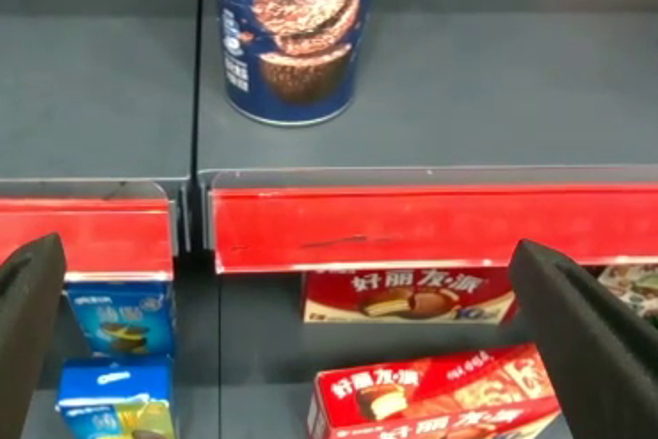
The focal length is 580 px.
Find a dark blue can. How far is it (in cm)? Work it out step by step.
Pixel: (296, 32)
Endpoints: (223, 39), (360, 39)
Apparent size = 360 - 223 = 137 px
Real size ≈ 6.1 cm
Distance from the camera = focal length · real size / apparent size = 580 · 6.1 / 137 = 25.8 cm
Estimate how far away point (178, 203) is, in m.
0.267
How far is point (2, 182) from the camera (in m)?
0.262
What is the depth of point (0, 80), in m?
0.301
